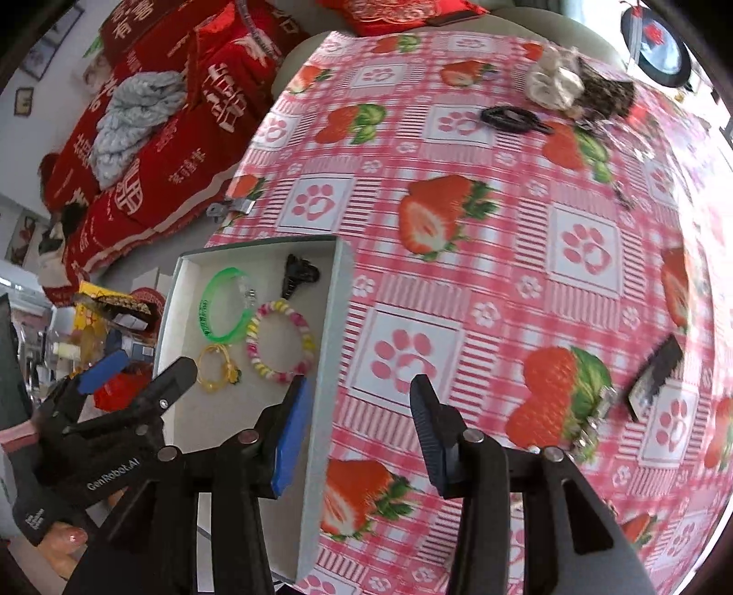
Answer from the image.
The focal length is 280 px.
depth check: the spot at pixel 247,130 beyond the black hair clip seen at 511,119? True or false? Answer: true
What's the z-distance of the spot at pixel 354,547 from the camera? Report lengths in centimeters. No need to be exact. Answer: 18 centimeters
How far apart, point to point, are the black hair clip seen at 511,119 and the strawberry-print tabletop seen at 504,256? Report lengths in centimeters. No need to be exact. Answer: 16 centimeters
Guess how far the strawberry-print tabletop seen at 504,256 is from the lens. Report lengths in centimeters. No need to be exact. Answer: 19 centimeters
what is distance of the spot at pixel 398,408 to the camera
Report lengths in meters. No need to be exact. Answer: 0.19 meters
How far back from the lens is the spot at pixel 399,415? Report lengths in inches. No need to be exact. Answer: 8 inches
